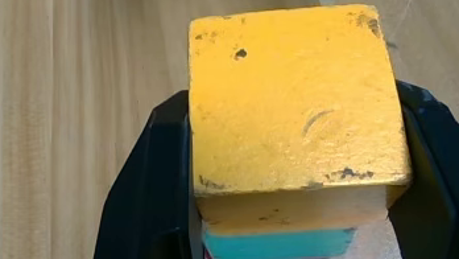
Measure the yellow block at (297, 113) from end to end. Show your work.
True size: about 4.8 cm
Endpoints: (290, 10), (305, 229)
Apparent size = sqrt((305 - 290)^2 + (229 - 10)^2) = 220 px
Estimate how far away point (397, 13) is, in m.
0.258
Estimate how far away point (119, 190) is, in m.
0.090
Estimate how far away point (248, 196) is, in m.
0.095
